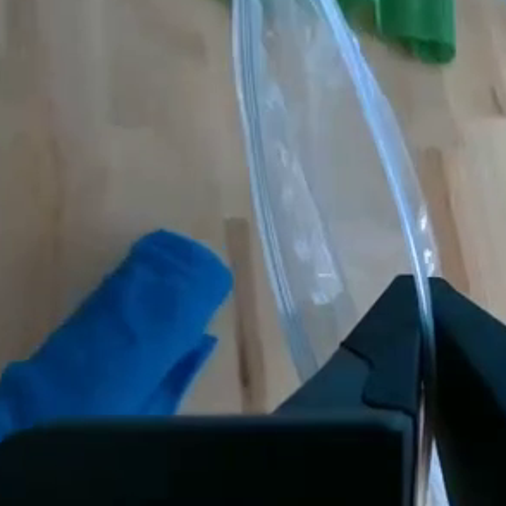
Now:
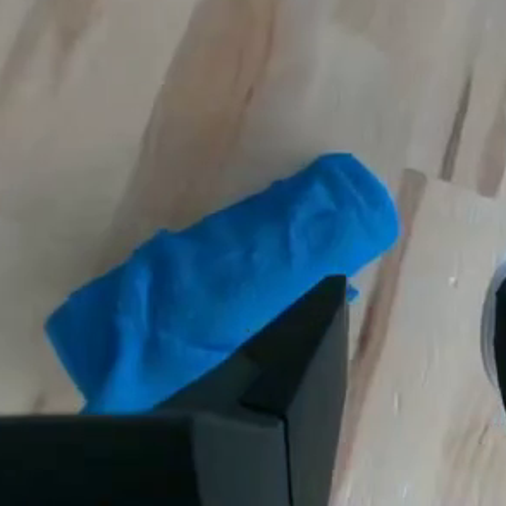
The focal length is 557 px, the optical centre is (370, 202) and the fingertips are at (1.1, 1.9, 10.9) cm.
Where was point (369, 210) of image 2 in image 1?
[192, 269]
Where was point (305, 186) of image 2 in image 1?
[128, 272]
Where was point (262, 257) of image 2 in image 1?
[108, 347]
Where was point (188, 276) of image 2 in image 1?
[45, 392]
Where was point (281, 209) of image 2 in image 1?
[112, 300]
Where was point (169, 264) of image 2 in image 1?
[25, 389]
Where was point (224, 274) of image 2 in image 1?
[78, 377]
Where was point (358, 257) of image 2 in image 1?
[202, 309]
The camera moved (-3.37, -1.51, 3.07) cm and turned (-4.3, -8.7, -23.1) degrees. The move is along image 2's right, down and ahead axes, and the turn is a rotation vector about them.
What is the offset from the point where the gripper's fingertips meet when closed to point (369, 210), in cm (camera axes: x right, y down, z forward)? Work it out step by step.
Match in image 1: (192, 269)
Lens distortion: small
Without the rotation = (192, 269) rotated by (4.3, 8.7, 23.1) degrees = (276, 171)
Parallax in x = 276 − 369 = -93 px
Pixels from centre = 276 − 370 = -94 px
Depth = (focal length × move right − pixels from centre × move ahead) ÷ parallax = (557 × (-3.37) − (-94) × 3.07) ÷ (-93) = (-1877.09 − (-288.58)) ÷ (-93) = -1588.51 ÷ (-93) = 17.1 cm
Right of the camera = (x − centre x) × depth ÷ focal length = (369 − 370) × 17.1 ÷ 557 = 0.0 cm
Down from the camera = (y − centre y) × depth ÷ focal length = (210 − 202) × 17.1 ÷ 557 = 0.2 cm
From the fingertips = (right, down, depth) − fingertips = (0.0, 0.2, 17.1) − (1.1, 1.9, 10.9) = (-1.1, -1.7, 6.2) cm
Is that point where the fingertips would close? no
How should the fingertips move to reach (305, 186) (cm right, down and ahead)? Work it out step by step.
Match in image 1: (128, 272)
Lens distortion: small
Without the rotation = (128, 272) rotated by (4.3, 8.7, 23.1) degrees = (222, 150)
Parallax in x = 222 − 305 = -83 px
Pixels from centre = 222 − 370 = -148 px
Depth = (focal length × move right − pixels from centre × move ahead) ÷ parallax = (557 × (-3.37) − (-148) × 3.07) ÷ (-83) = (-1877.09 − (-454.36)) ÷ (-83) = -1422.73 ÷ (-83) = 17.1 cm
Right of the camera = (x − centre x) × depth ÷ focal length = (305 − 370) × 17.1 ÷ 557 = -2.0 cm
Down from the camera = (y − centre y) × depth ÷ focal length = (186 − 202) × 17.1 ÷ 557 = -0.5 cm
From the fingertips = (right, down, depth) − fingertips = (-2.0, -0.5, 17.1) − (1.1, 1.9, 10.9) = (-3.1, -2.4, 6.2) cm
Is that point where the fingertips would close? no
